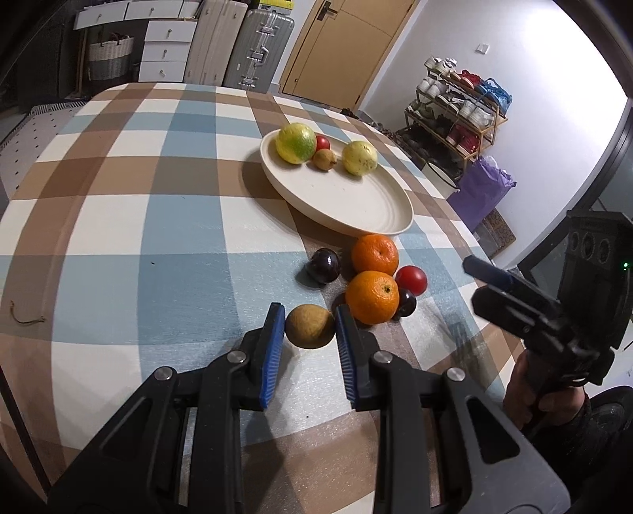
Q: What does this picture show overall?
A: A black gripper holds a small round brown fruit over a table with a checkered cloth, where more fruit lies on and around a pale oval plate.
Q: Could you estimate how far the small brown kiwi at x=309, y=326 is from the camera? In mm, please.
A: 116
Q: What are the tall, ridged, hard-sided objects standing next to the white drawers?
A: They are suitcases.
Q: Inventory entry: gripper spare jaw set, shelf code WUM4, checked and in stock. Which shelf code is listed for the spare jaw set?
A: Shelf code WUM4
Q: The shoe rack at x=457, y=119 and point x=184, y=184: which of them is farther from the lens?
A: shoe rack at x=457, y=119
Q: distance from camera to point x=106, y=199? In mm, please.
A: 150
